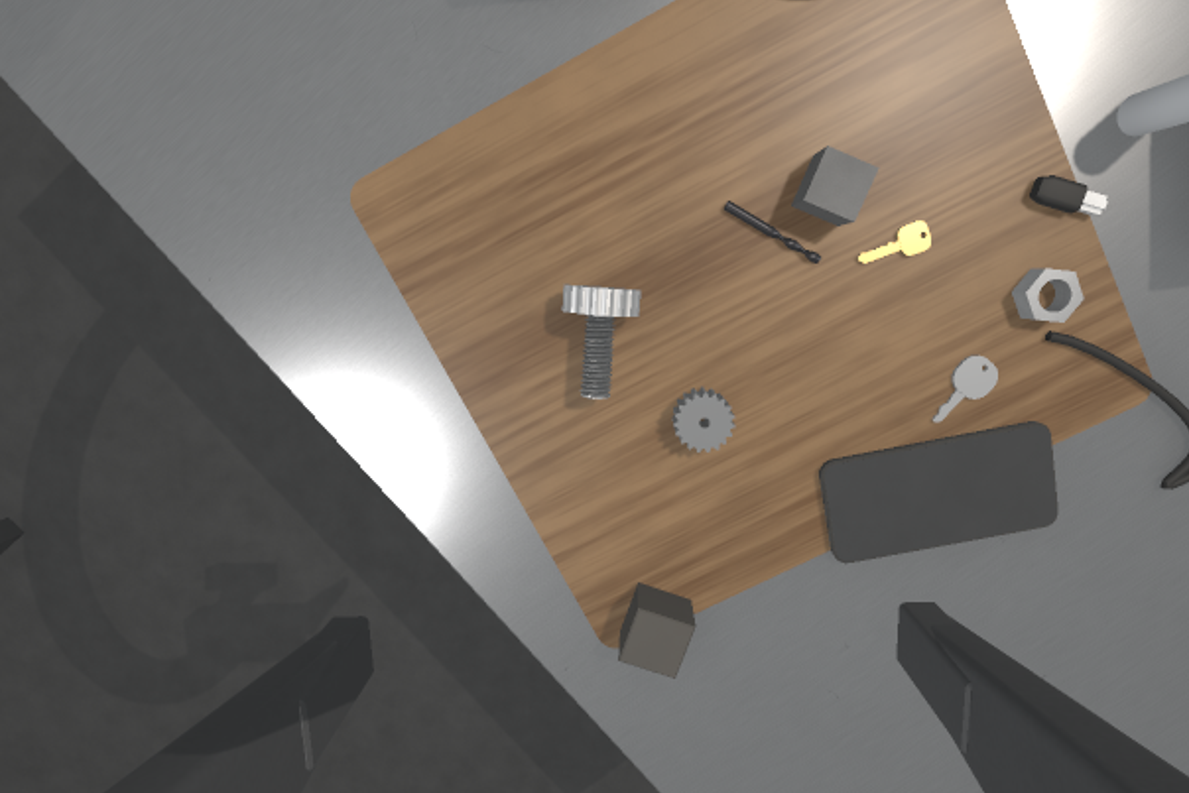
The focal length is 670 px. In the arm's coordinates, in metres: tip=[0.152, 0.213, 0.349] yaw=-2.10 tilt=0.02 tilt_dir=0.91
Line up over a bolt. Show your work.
Bolt: at (599, 329)
Spot straight below the gripper: (636, 368)
Gap right in the image ≈ -0.022 m
Gap up in the image ≈ 0.029 m
Image right, in the arm's axes = (cos(yaw), sin(yaw)) = (cos(-2.10), sin(-2.10)) = (-0.505, -0.863)
Image up, in the arm's axes = (-sin(yaw), cos(yaw)) = (0.863, -0.505)
Move = gap right * image right + gap up * image up = -0.022 * (-0.505, -0.863) + 0.029 * (0.863, -0.505) = (0.036, 0.004) m
New position = tip + move = (0.152, 0.213) + (0.036, 0.004) = (0.188, 0.217) m
Length of the move = sqrt(0.036^2 + 0.004^2) = 0.036 m
Already lined up (within 0.02 m)? 0.036 >= 0.02, so no
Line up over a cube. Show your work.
Cube: at (835, 185)
Spot straight below the gripper: (636, 368)
Gap right in the image ≈ 0.121 m
Gap up in the image ≈ 0.110 m
Image right, in the arm's axes = (cos(yaw), sin(yaw)) = (cos(-2.10), sin(-2.10)) = (-0.505, -0.863)
Image up, in the arm's axes = (-sin(yaw), cos(yaw)) = (0.863, -0.505)
Move = gap right * image right + gap up * image up = 0.121 * (-0.505, -0.863) + 0.110 * (0.863, -0.505) = (0.034, -0.160) m
New position = tip + move = (0.152, 0.213) + (0.034, -0.160) = (0.186, 0.053) m
Length of the move = sqrt(0.034^2 + (-0.160)^2) = 0.164 m
Already lined up (within 0.02 m)? 0.164 >= 0.02, so no
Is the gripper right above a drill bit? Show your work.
Drill bit: at (768, 231)
Spot straight below the gripper: (636, 368)
Gap right in the image ≈ 0.087 m
Gap up in the image ≈ 0.087 m
Image right, in the arm's axes = (cos(yaw), sin(yaw)) = (cos(-2.10), sin(-2.10)) = (-0.505, -0.863)
Image up, in the arm's axes = (-sin(yaw), cos(yaw)) = (0.863, -0.505)
Move = gap right * image right + gap up * image up = 0.087 * (-0.505, -0.863) + 0.087 * (0.863, -0.505) = (0.031, -0.119) m
New position = tip + move = (0.152, 0.213) + (0.031, -0.119) = (0.183, 0.094) m
Length of the move = sqrt(0.031^2 + (-0.119)^2) = 0.123 m
Lined up (within 0.02 m)? 0.123 >= 0.02, so no
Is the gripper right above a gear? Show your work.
Gear: at (703, 429)
Spot straight below the gripper: (636, 368)
Gap right in the image ≈ 0.043 m
Gap up in the image ≈ -0.038 m
Image right, in the arm's axes = (cos(yaw), sin(yaw)) = (cos(-2.10), sin(-2.10)) = (-0.505, -0.863)
Image up, in the arm's axes = (-sin(yaw), cos(yaw)) = (0.863, -0.505)
Move = gap right * image right + gap up * image up = 0.043 * (-0.505, -0.863) + (-0.038) * (0.863, -0.505) = (-0.055, -0.018) m
New position = tip + move = (0.152, 0.213) + (-0.055, -0.018) = (0.097, 0.195) m
Length of the move = sqrt((-0.055)^2 + (-0.018)^2) = 0.058 m
Lined up (within 0.02 m)? 0.058 >= 0.02, so no
